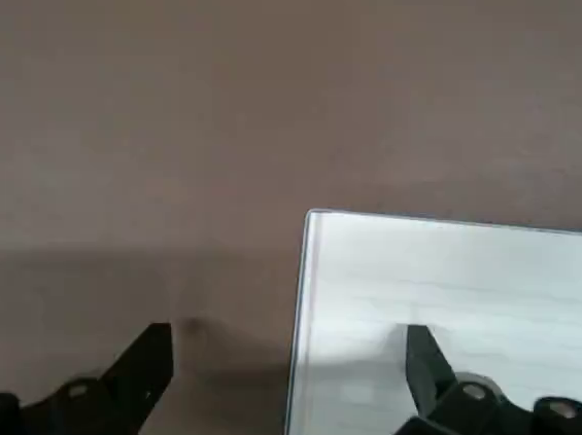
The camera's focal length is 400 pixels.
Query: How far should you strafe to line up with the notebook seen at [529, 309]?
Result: 0.088 metres right
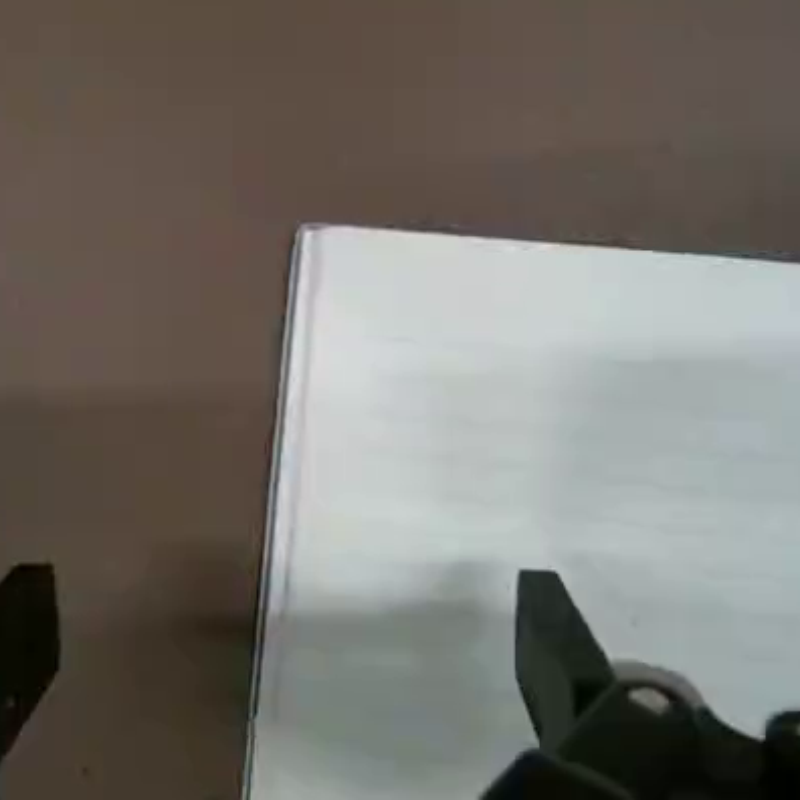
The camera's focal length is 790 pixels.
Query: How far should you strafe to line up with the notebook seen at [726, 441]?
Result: 0.090 metres right
